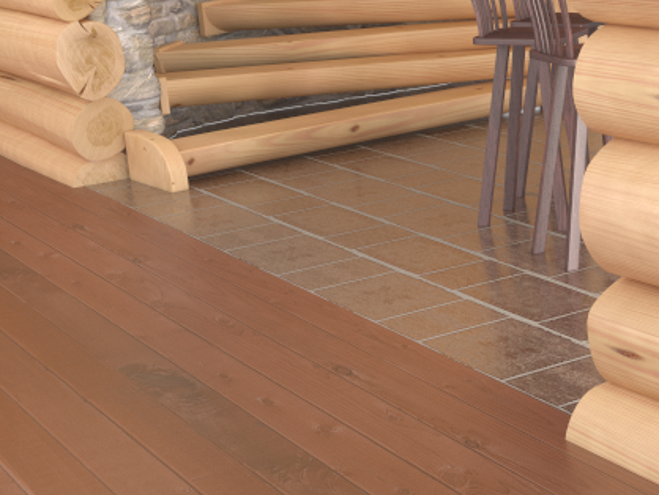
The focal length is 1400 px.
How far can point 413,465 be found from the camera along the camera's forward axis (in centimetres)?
396

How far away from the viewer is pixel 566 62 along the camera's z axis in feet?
17.9

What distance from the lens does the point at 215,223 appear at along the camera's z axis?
272 inches

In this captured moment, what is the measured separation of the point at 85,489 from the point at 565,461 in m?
1.37

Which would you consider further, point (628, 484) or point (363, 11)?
point (363, 11)

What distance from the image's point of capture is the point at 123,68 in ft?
25.7

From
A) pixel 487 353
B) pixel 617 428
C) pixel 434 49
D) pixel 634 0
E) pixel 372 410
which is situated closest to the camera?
pixel 634 0

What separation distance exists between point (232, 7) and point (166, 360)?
469 centimetres

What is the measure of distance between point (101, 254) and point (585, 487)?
10.9ft

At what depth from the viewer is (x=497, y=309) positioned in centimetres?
528

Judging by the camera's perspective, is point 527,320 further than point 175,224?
No

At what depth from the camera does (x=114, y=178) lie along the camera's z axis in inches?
316

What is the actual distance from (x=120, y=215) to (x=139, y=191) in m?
0.52

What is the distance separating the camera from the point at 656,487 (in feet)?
12.1

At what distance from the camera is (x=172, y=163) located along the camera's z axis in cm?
761

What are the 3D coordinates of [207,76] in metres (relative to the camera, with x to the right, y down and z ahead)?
(-0.70, -0.99, 8.37)

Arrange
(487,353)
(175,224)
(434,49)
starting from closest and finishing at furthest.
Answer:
(487,353)
(175,224)
(434,49)

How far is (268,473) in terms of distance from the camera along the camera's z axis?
4.00 meters

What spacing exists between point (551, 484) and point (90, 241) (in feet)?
11.5

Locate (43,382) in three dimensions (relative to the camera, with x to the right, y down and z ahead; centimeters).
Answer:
(-98, 47, 490)

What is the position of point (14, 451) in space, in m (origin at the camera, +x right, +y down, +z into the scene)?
(-0.96, 0.63, 4.32)

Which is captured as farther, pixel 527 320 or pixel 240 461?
pixel 527 320

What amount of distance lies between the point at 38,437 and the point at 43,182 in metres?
3.90
